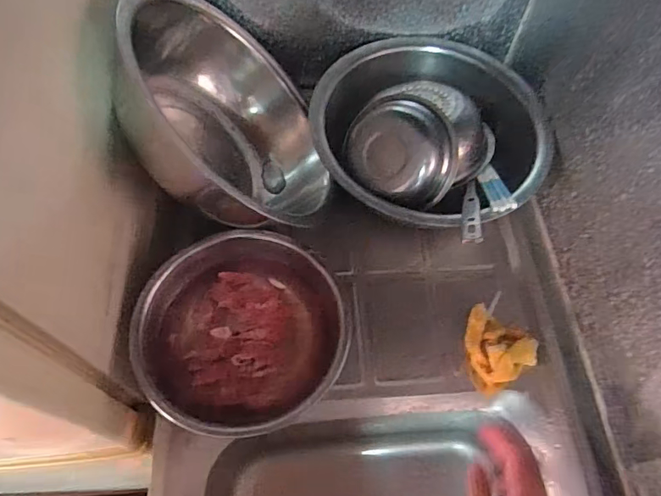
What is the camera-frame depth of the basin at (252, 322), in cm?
57.7
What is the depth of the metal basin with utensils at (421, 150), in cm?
69.7
